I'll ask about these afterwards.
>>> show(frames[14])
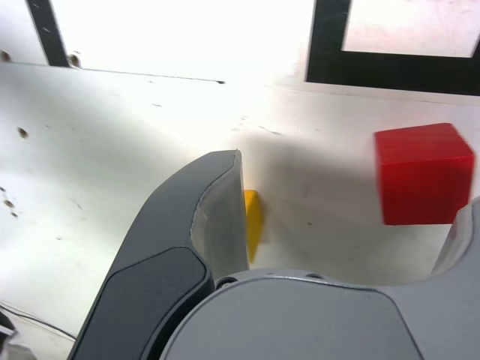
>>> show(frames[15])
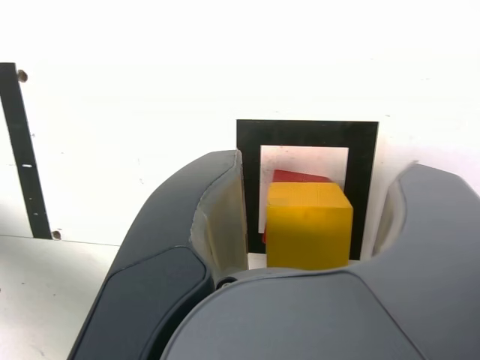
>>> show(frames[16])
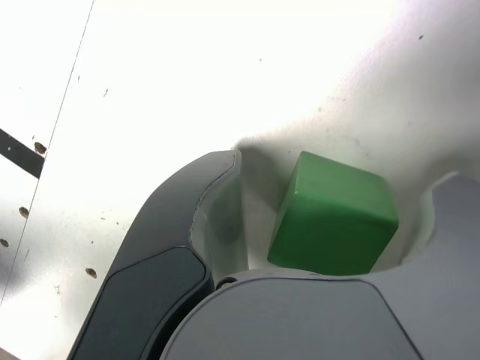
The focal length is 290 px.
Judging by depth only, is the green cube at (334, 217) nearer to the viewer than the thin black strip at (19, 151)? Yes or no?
yes
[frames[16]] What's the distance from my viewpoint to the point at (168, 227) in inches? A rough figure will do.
3 inches
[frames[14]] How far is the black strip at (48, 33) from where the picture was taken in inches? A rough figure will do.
8 inches
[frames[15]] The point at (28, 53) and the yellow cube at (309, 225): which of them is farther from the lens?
the point at (28, 53)
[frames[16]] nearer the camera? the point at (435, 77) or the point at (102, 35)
the point at (435, 77)
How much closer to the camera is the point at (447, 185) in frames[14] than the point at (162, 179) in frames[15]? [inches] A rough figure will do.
4 inches
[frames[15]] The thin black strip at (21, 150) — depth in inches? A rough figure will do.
10 inches
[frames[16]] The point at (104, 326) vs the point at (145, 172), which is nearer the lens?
the point at (104, 326)
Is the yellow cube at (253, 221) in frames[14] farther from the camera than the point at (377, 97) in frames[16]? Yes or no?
yes
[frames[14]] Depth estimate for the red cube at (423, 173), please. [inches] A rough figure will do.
6 inches
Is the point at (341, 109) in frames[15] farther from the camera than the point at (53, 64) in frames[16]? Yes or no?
yes
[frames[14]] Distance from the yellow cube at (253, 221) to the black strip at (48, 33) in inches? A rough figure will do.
8 inches
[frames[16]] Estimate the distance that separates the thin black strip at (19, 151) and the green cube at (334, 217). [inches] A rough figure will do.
8 inches
